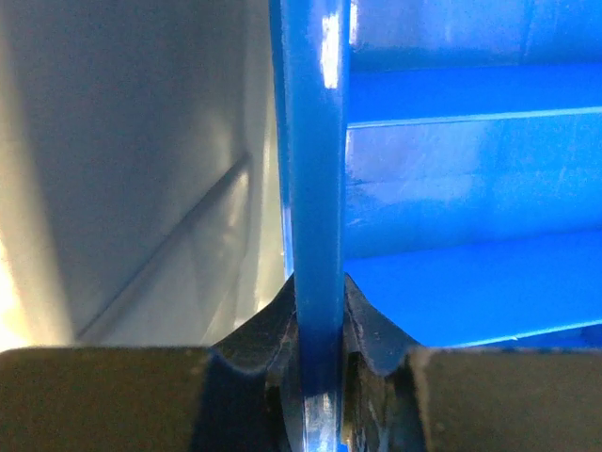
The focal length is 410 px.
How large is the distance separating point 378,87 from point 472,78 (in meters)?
0.04

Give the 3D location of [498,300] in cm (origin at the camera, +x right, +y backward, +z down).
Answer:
(9.4, -18.7, 3.5)

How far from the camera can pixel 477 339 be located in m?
0.17

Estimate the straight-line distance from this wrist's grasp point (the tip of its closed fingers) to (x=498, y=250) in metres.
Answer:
0.12

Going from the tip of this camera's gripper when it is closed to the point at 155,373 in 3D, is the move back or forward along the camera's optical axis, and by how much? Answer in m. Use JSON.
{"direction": "back", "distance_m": 0.115}

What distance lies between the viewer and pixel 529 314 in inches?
7.10

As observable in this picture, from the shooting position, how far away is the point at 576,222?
22.0cm

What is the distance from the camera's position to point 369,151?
0.606ft

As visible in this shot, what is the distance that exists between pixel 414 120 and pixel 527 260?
0.413 ft

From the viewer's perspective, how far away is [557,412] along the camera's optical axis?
30 millimetres

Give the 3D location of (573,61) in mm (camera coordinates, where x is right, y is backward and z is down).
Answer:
(120, -171, -72)

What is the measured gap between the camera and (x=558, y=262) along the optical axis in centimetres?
20.5

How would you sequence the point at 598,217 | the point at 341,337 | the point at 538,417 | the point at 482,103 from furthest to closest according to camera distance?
the point at 598,217, the point at 482,103, the point at 341,337, the point at 538,417

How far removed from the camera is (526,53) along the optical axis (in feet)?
0.55

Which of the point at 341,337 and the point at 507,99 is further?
the point at 507,99

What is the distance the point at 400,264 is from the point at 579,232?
0.11 meters

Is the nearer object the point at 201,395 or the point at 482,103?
the point at 201,395

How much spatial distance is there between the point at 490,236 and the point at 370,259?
2.70 inches

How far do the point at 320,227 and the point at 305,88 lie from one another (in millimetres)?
26

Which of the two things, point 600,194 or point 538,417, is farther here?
point 600,194

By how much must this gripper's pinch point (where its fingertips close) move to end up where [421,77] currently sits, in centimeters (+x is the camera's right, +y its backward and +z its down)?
(4.0, -1.0, -7.9)

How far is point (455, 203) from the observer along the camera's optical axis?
20.4 centimetres

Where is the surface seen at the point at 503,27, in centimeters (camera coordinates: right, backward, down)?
(8.2, -16.0, -8.0)

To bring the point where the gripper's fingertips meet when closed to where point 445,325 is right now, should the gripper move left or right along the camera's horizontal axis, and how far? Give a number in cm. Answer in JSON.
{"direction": "right", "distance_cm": 5.7}

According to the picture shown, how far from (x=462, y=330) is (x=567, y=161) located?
4.17 inches

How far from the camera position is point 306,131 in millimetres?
69

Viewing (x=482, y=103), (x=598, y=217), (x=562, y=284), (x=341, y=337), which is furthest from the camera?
(x=598, y=217)
